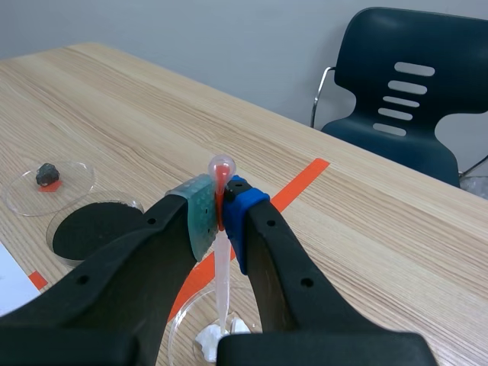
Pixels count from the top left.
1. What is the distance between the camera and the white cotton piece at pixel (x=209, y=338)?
214 mm.
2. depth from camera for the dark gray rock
332 mm.
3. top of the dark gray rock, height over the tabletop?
20 mm.
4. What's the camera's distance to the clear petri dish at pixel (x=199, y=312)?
241 mm.
